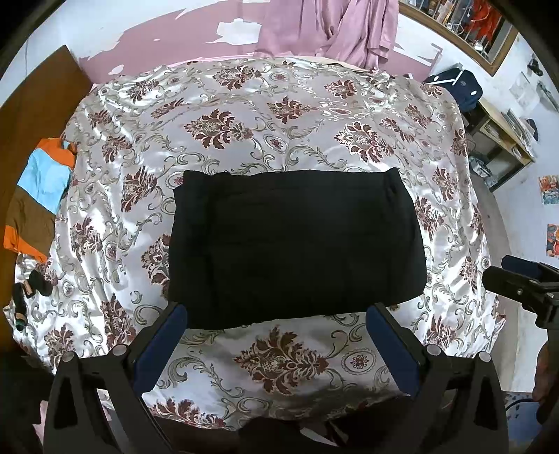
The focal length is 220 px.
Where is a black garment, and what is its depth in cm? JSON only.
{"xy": [297, 244], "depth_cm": 35.0}
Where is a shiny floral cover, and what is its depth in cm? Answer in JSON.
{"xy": [279, 115], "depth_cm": 65.1}
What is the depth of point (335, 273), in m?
0.344
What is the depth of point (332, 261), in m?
0.347
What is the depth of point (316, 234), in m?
0.354
